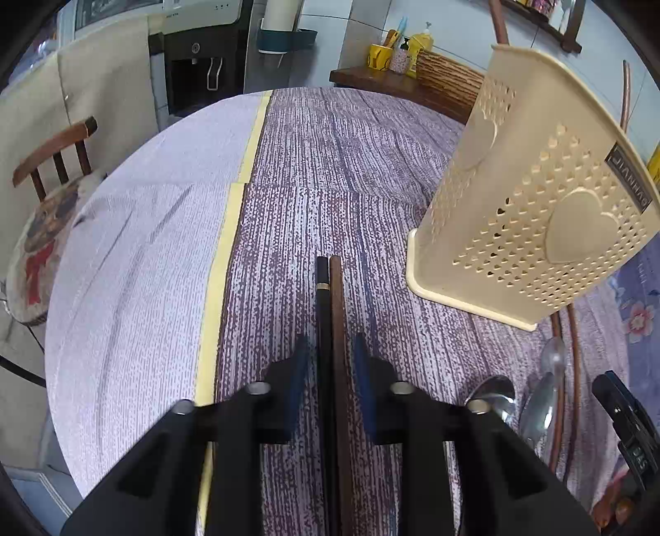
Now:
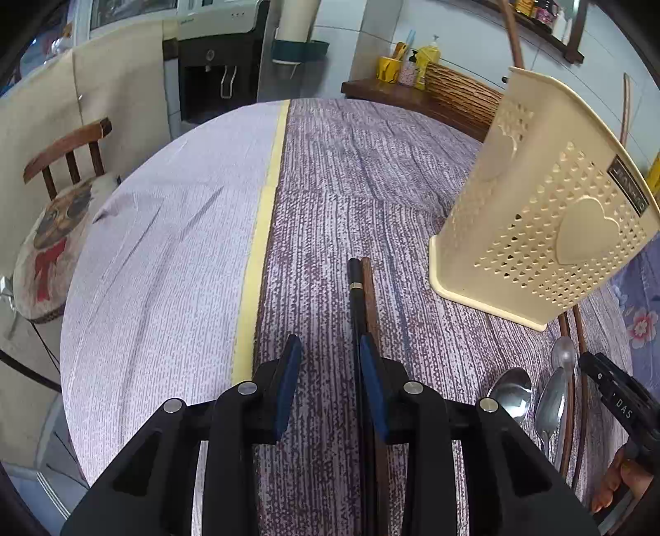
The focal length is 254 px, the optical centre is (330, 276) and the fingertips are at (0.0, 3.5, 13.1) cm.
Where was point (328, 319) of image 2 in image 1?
[291, 322]
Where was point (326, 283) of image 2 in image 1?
[292, 284]
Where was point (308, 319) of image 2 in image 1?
[270, 322]
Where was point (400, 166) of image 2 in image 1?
[382, 156]
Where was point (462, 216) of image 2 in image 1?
[440, 209]
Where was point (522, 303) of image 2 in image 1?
[509, 303]
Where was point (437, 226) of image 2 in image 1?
[418, 218]
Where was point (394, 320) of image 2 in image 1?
[363, 323]
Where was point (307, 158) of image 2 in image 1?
[283, 151]
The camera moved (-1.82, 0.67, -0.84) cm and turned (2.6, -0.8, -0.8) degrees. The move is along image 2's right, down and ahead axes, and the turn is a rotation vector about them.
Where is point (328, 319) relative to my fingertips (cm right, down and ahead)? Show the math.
In image 1: (291, 322)
Lens distortion: small
Without the rotation = (291, 322) rotated by (-2.6, 0.8, 0.8) degrees = (294, 333)
Parallax in x = 294 - 328 = -34 px
Pixels from centre = 294 - 330 = -36 px
Depth = (focal length * move right - pixels from centre * move ahead) / parallax = (254 * (-1.82) - (-36) * (-0.84)) / (-34) = (-462.28 - 30.24) / (-34) = -492.52 / (-34) = 14.5 cm
Right of the camera = (x - centre x) * depth / focal length = (328 - 330) * 14.5 / 254 = -0.1 cm
Down from the camera = (y - centre y) * depth / focal length = (319 - 276) * 14.5 / 254 = 2.5 cm
Offset = (right, down, depth) - fingertips = (-0.1, 2.5, 14.5) - (0.0, 3.5, 13.1) = (-0.1, -1.0, 1.4) cm
Is that point where the fingertips would close? no
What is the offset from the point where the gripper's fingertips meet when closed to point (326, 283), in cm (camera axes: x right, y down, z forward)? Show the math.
In image 1: (292, 284)
Lens distortion: small
Without the rotation = (292, 284) rotated by (-2.6, 0.8, 0.8) degrees = (295, 295)
Parallax in x = 295 - 326 = -31 px
Pixels from centre = 295 - 330 = -35 px
Depth = (focal length * move right - pixels from centre * move ahead) / parallax = (254 * (-1.82) - (-35) * (-0.84)) / (-31) = (-462.28 - 29.4) / (-31) = -491.68 / (-31) = 15.9 cm
Right of the camera = (x - centre x) * depth / focal length = (326 - 330) * 15.9 / 254 = -0.3 cm
Down from the camera = (y - centre y) * depth / focal length = (283 - 276) * 15.9 / 254 = 0.4 cm
Offset = (right, down, depth) - fingertips = (-0.3, 0.4, 15.9) - (0.0, 3.5, 13.1) = (-0.3, -3.1, 2.8) cm
Is that point where the fingertips would close? no
